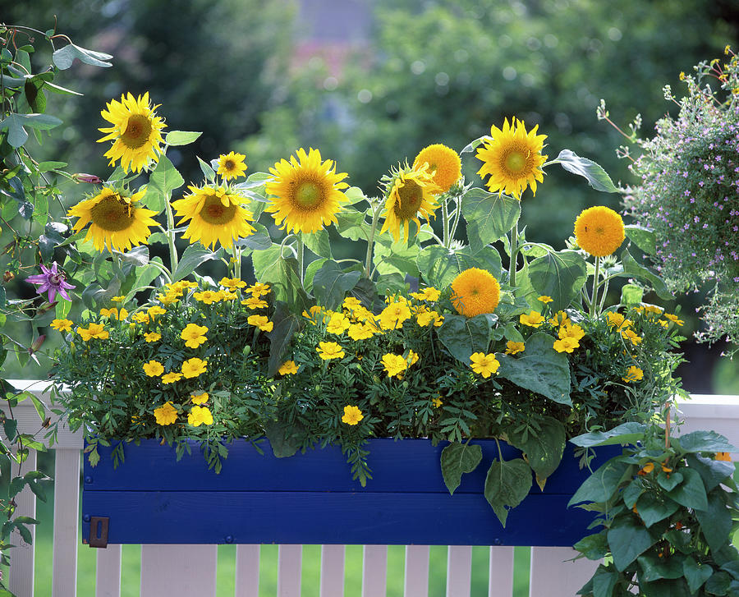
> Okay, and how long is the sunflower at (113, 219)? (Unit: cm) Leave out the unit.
16.2
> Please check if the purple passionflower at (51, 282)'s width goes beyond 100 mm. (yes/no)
no
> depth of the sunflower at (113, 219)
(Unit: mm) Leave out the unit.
1993
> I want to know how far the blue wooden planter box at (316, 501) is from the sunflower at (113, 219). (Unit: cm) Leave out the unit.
62.6
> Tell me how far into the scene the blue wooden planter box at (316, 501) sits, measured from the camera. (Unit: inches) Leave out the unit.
78.5
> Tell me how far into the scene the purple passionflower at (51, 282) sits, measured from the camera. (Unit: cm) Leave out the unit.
201.8
